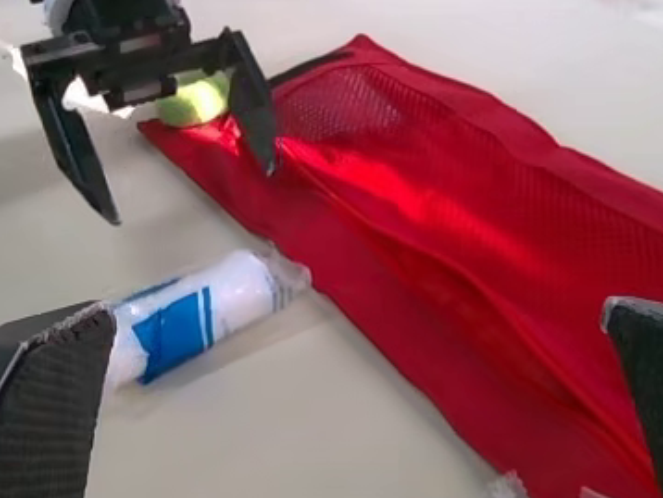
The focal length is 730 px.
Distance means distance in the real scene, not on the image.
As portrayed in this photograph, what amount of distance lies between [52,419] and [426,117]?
37.0 centimetres

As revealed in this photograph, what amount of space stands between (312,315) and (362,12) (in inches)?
13.07

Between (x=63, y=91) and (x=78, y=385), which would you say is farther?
(x=63, y=91)

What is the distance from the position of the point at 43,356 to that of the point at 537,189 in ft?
1.087

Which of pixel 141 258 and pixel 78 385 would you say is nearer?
pixel 78 385

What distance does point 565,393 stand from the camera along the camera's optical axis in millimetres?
283

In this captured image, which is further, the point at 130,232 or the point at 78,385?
the point at 130,232

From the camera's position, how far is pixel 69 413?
8.1cm

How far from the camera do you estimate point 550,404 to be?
0.280 metres

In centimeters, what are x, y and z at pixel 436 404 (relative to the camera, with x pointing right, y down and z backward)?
(4.2, 6.2, -28.9)

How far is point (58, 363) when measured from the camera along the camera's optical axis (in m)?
0.079

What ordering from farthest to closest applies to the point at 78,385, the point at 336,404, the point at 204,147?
the point at 204,147 → the point at 336,404 → the point at 78,385

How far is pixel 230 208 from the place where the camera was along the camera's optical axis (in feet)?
1.262

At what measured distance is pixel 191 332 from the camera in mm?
299

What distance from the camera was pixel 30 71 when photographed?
31.7 cm

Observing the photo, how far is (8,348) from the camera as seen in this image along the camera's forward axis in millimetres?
73

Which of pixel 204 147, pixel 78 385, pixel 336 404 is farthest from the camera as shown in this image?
pixel 204 147

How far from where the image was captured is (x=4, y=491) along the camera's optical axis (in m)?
0.064

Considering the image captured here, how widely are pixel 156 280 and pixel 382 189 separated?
124 mm

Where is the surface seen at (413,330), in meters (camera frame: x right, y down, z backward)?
(0.035, 0.035, -0.314)

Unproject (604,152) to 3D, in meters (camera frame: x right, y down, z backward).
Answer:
(0.153, -0.054, -0.418)

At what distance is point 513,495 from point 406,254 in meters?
0.125

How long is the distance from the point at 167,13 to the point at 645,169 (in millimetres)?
264
